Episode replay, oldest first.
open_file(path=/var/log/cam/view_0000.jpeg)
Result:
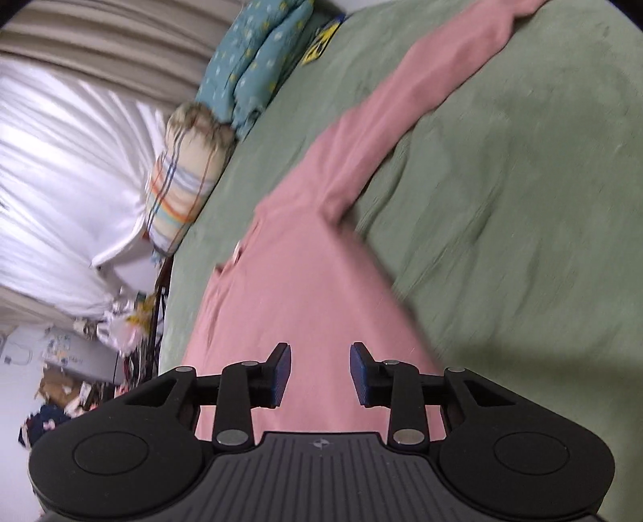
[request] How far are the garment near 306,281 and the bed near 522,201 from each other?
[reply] 9.6in
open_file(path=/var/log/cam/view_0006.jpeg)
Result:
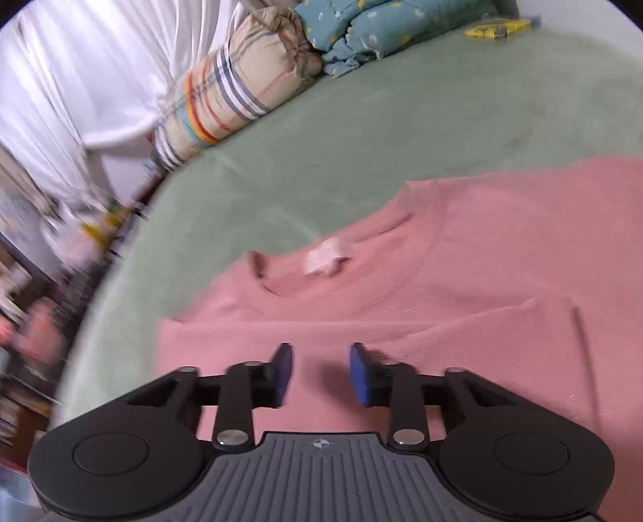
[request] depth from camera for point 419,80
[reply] 17.2in
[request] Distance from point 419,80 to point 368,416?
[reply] 21.7in
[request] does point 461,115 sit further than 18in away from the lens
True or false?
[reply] false
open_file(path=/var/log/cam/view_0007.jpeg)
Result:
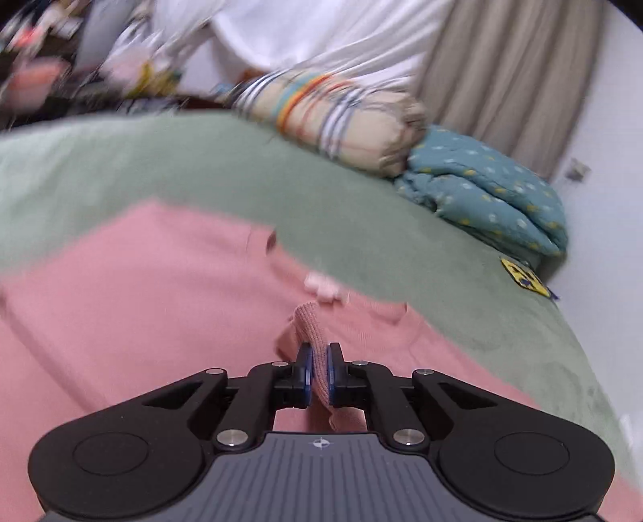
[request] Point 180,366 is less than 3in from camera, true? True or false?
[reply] false
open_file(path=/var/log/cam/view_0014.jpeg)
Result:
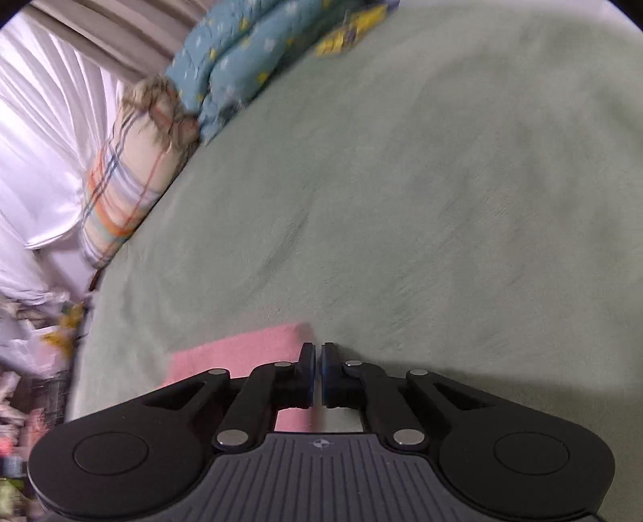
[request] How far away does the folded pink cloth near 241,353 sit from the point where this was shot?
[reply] 6.7in
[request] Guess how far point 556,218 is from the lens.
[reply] 3.6in
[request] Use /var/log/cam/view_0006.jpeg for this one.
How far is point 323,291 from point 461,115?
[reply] 11.4in
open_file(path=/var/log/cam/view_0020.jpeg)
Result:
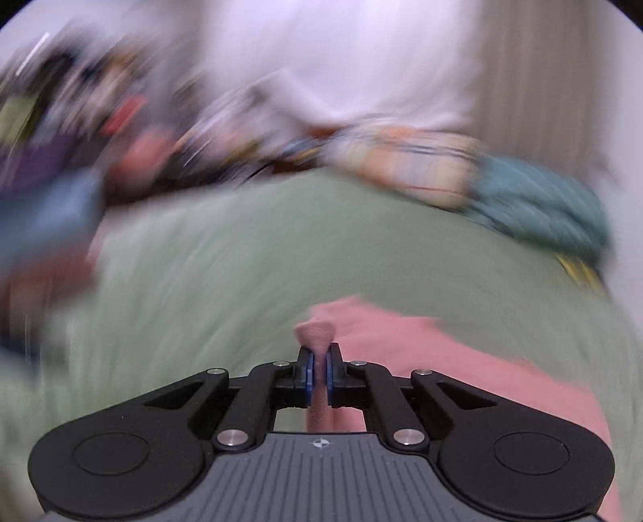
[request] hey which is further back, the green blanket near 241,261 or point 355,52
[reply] point 355,52
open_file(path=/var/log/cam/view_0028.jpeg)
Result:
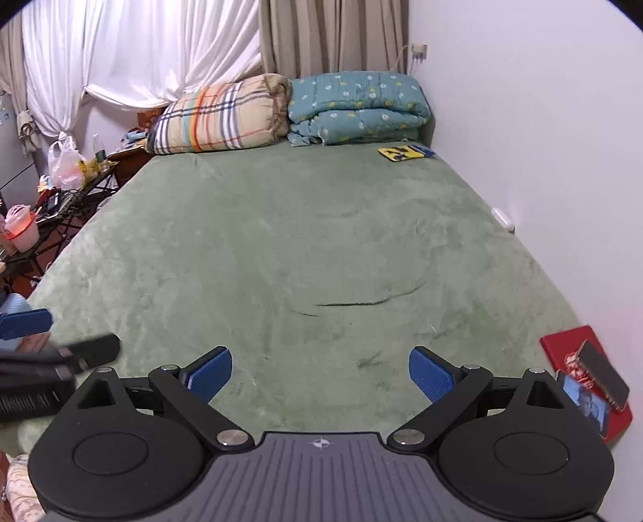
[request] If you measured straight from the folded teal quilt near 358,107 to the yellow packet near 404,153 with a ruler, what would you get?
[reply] 13.4in
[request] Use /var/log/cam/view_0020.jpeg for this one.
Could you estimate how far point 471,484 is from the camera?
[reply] 1.6in
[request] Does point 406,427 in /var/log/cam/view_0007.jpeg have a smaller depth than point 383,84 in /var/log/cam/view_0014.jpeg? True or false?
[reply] true
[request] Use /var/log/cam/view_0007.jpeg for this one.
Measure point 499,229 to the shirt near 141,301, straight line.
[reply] 40.0in
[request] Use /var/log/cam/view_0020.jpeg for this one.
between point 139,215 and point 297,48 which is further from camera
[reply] point 297,48
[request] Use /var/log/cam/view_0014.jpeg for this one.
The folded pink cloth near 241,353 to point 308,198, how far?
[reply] 4.6in
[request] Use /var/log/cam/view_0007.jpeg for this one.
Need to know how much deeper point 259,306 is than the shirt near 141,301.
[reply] 1.9in
